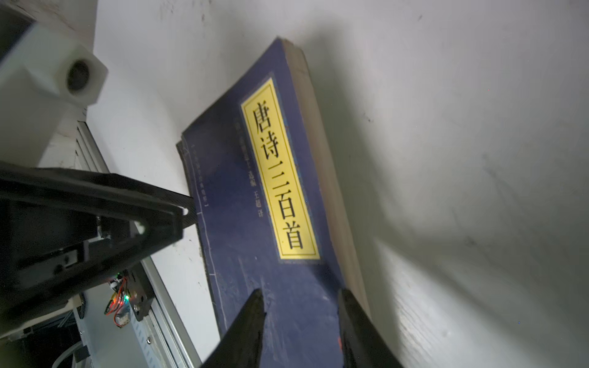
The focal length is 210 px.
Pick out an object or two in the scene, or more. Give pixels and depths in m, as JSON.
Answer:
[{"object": "yellow label", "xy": [281, 171], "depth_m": 0.118}]

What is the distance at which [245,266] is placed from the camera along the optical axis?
145 mm

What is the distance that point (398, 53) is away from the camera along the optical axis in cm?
10.6

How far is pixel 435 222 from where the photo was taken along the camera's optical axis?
0.106 meters

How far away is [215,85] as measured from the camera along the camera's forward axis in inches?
7.48

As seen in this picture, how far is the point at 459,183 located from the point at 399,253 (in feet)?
0.150

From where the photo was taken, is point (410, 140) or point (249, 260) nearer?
point (410, 140)

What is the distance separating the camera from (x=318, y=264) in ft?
0.362

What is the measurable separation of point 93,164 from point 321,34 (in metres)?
0.490

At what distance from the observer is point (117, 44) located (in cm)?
30.5

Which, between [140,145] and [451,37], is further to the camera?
[140,145]

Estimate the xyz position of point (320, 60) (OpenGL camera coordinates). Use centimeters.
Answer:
(1.5, 7.2, -12.9)

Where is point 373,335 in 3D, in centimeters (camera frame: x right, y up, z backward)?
(2.5, -4.7, -6.8)

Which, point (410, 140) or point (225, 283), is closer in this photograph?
point (410, 140)

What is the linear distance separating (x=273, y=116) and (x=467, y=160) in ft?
0.322

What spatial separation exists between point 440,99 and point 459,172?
3.4cm

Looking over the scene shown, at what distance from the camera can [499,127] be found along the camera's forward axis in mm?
89

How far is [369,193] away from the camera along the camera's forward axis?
0.399 ft
